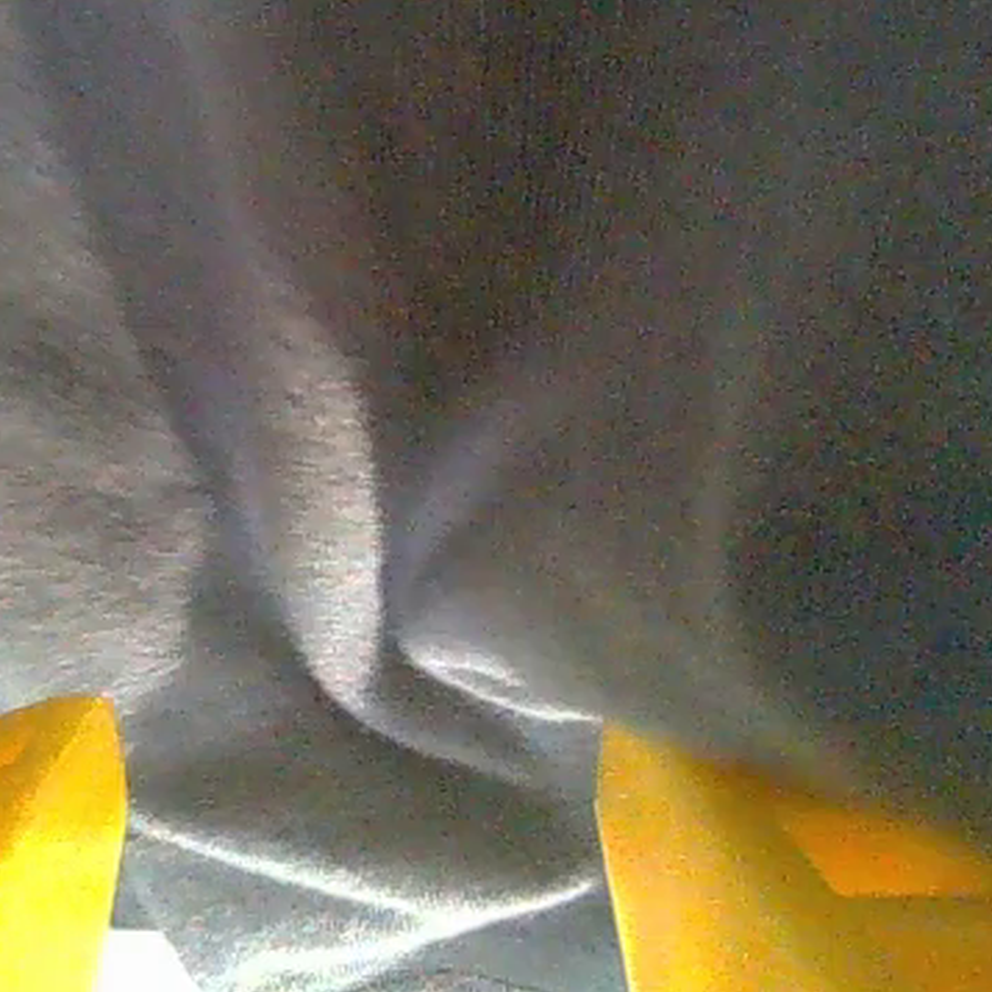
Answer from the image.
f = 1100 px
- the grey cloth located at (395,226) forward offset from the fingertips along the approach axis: 0.018 meters
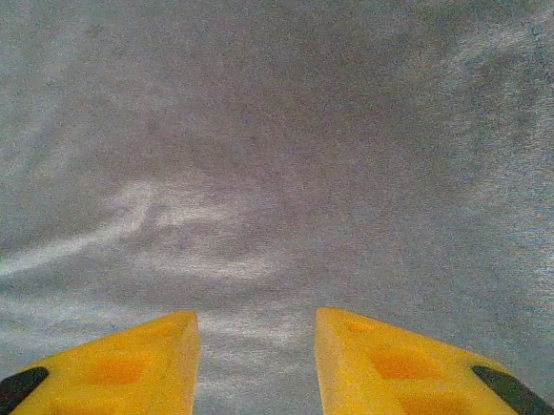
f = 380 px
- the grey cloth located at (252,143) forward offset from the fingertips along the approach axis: 0.091 meters
